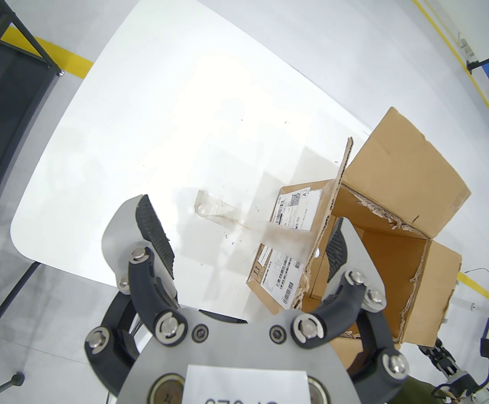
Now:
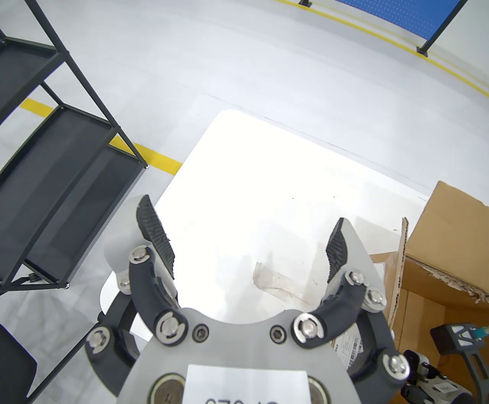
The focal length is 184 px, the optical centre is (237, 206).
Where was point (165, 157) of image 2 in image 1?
[84, 60]
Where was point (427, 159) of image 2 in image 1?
[378, 99]
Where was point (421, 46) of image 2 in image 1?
out of view
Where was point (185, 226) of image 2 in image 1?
[108, 147]
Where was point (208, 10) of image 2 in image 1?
out of view
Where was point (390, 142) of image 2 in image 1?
[350, 75]
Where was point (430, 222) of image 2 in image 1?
[372, 151]
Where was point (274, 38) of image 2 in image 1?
out of view
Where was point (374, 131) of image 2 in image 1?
[338, 60]
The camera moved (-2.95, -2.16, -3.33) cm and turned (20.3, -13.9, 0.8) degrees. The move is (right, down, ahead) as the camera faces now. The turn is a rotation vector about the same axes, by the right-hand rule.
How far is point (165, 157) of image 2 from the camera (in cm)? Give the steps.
Same point in image 1: (84, 60)
Lens distortion: too large to triangulate
Estimated depth ≈ 116.3 cm
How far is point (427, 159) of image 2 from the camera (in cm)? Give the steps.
Same point in image 1: (378, 99)
Lens distortion: too large to triangulate
Estimated depth ≈ 131.4 cm
